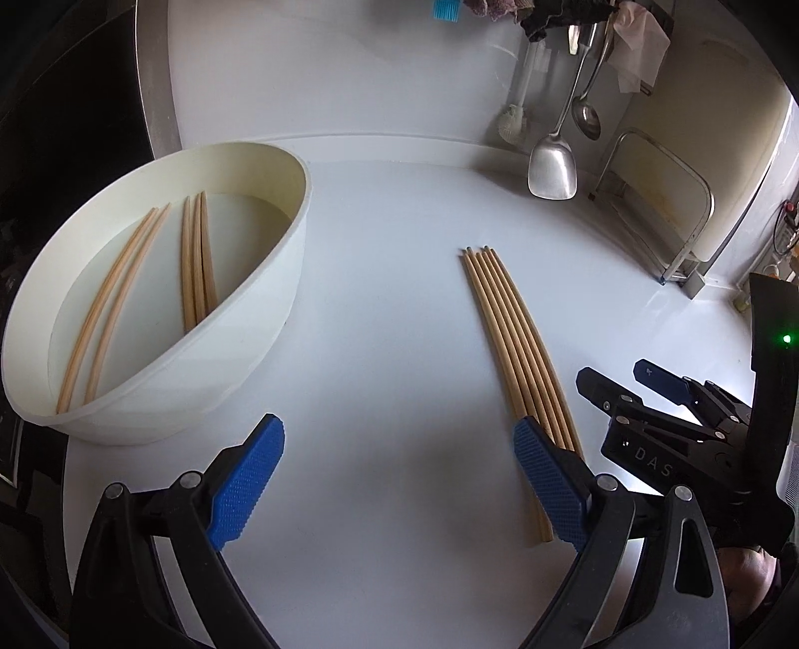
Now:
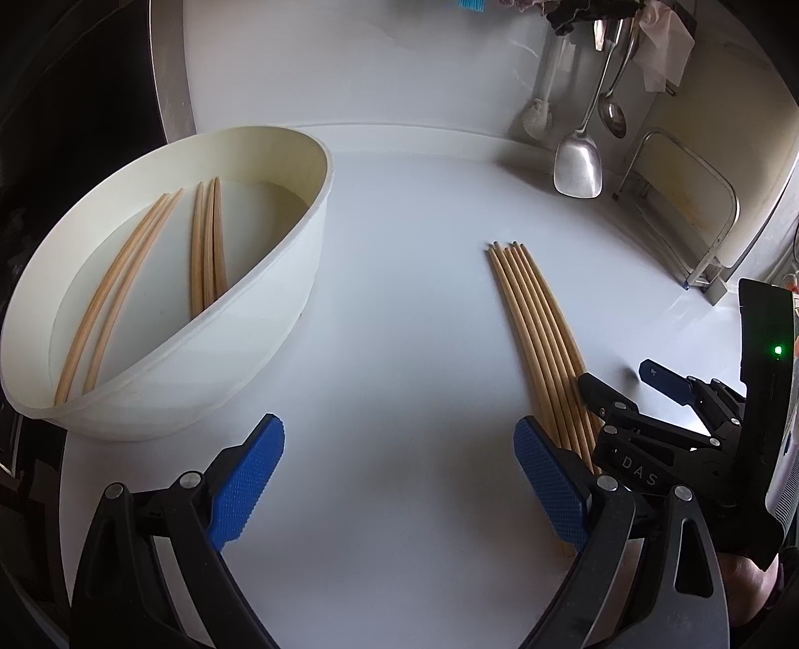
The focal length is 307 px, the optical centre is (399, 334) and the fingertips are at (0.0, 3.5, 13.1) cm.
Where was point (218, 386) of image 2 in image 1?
[212, 390]
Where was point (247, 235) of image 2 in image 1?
[233, 247]
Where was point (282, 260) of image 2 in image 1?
[267, 275]
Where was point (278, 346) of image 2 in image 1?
[267, 351]
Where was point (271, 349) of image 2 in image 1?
[260, 354]
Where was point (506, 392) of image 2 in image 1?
[483, 393]
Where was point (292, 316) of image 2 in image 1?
[278, 323]
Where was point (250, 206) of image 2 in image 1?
[236, 220]
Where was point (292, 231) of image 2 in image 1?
[275, 249]
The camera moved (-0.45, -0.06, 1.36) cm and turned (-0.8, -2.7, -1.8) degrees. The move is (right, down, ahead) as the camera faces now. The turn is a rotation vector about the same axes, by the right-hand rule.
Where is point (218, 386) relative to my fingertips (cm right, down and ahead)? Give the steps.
In image 1: (212, 390)
Lens distortion: too large to triangulate
Estimated depth: about 12.1 cm
Right of the camera: about -8.2 cm
Down from the camera: about 2.4 cm
From the fingertips = (right, down, depth) - fingertips = (-8.2, 2.4, 12.1) - (0.0, 3.5, 13.1) = (-8.2, -1.1, -1.0) cm
Between the fingers? no
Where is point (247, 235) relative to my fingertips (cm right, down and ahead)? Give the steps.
In image 1: (233, 247)
Lens distortion: too large to triangulate
Estimated depth: about 19.7 cm
Right of the camera: about -11.2 cm
Down from the camera: about -7.3 cm
From the fingertips = (right, down, depth) - fingertips = (-11.2, -7.3, 19.7) - (0.0, 3.5, 13.1) = (-11.2, -10.8, 6.6) cm
Between the fingers? no
